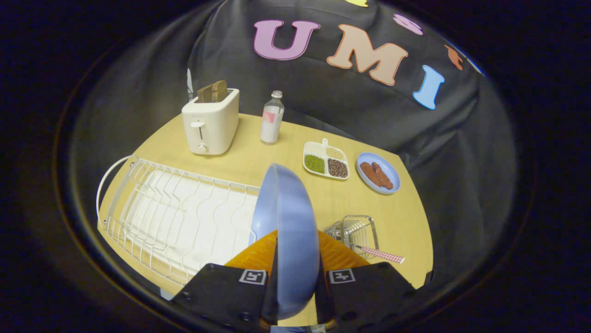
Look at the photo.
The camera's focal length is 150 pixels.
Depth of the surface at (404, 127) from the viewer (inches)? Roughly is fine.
Its depth is about 26 in.
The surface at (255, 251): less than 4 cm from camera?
no
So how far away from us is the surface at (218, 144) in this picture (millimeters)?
Roughly 367 mm.
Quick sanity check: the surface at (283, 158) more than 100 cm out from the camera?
no
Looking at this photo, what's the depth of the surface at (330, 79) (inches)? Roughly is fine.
I'd say 23 in.
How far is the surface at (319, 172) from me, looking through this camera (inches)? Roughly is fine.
It's roughly 17 in from the lens.
